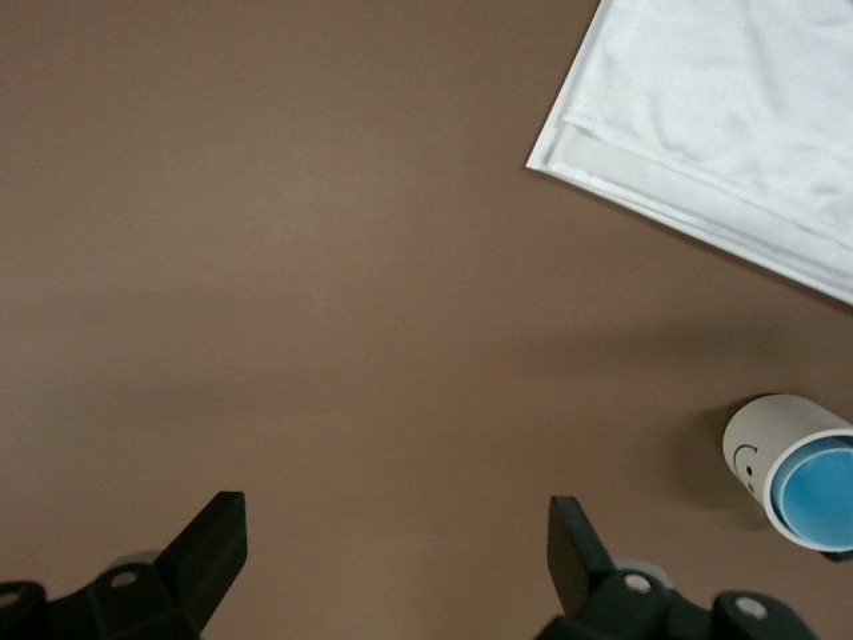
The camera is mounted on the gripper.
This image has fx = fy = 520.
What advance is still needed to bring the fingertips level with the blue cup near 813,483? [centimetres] 20.9 cm.
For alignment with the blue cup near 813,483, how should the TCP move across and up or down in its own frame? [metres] Right by 0.293 m, down by 0.073 m.
